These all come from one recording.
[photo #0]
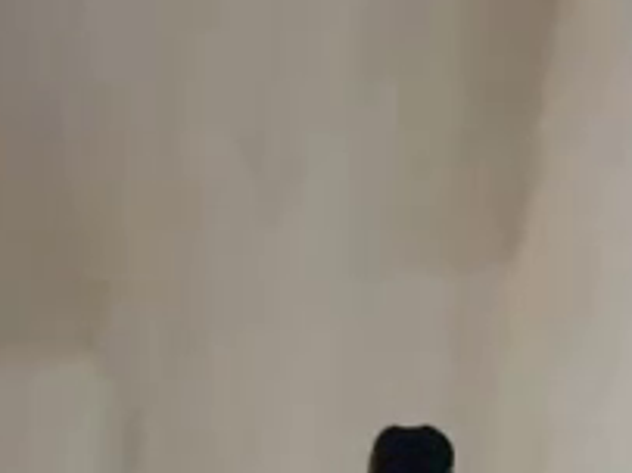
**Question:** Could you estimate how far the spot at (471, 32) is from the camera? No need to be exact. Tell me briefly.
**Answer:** The depth is 21 cm.

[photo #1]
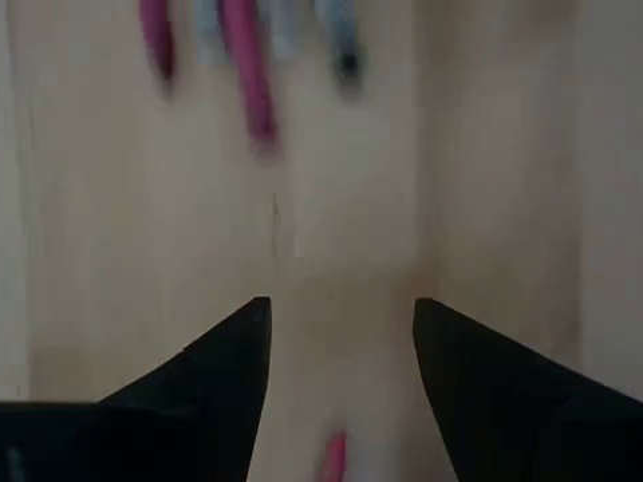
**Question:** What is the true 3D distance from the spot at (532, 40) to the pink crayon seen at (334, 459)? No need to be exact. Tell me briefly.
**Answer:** Roughly 15 cm.

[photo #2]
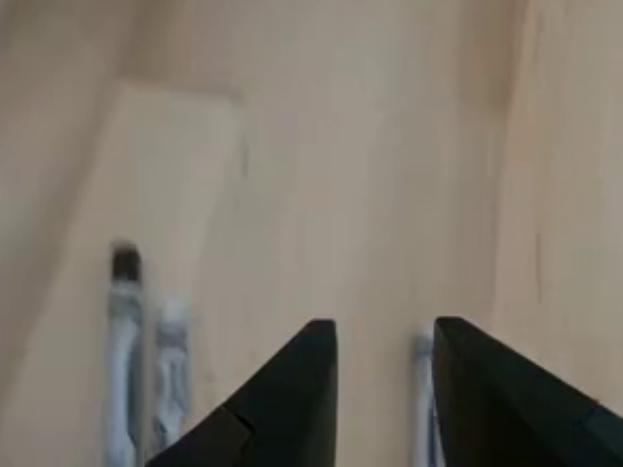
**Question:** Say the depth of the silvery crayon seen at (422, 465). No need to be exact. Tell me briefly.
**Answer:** Depth: 19 cm.

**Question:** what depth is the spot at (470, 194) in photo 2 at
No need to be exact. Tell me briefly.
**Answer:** It's about 23 cm away.

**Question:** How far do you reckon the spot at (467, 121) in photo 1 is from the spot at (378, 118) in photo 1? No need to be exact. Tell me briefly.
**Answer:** It's about 3 cm.

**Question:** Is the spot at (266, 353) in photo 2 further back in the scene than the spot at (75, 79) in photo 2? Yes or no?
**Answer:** No.

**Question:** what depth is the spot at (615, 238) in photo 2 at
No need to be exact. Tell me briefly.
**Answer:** Around 23 cm.

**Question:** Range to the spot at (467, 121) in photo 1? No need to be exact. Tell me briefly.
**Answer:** About 14 cm.

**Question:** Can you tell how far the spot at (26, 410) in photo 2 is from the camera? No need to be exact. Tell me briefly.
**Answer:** The depth is 19 cm.

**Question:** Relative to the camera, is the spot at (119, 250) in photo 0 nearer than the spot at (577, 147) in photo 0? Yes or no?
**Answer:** Yes.

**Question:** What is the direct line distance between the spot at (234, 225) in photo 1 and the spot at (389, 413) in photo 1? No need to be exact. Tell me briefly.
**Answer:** 8 cm

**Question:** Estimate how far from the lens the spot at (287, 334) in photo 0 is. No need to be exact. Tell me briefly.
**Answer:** I'd estimate 20 cm.

